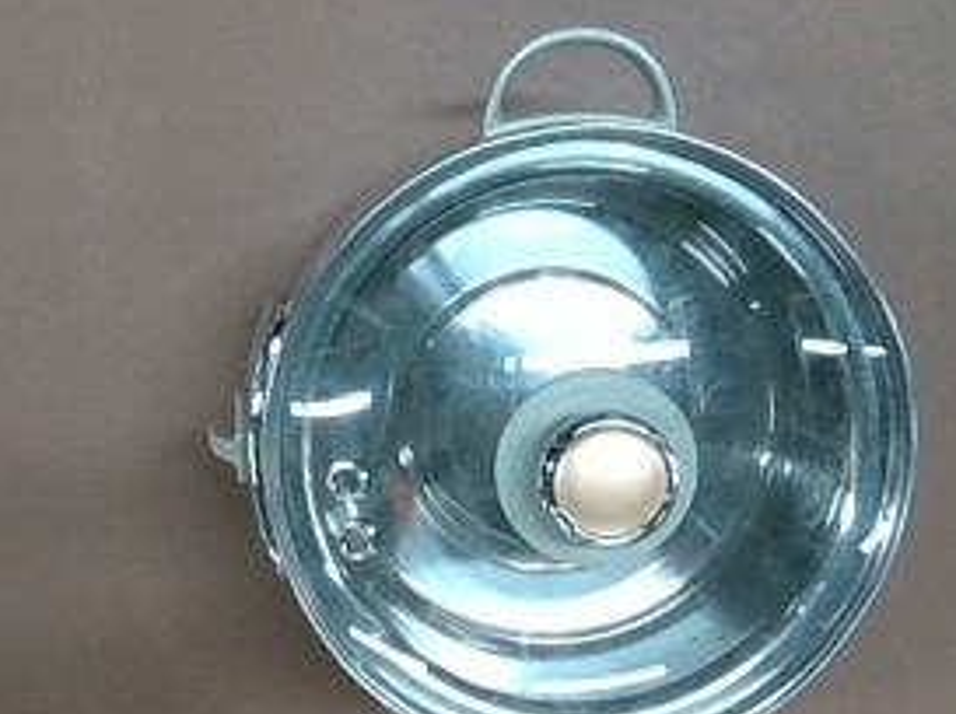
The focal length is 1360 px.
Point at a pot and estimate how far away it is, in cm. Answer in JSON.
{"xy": [576, 439], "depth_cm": 45.3}
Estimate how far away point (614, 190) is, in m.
0.522
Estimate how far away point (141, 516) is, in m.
0.639
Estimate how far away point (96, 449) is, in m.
0.636
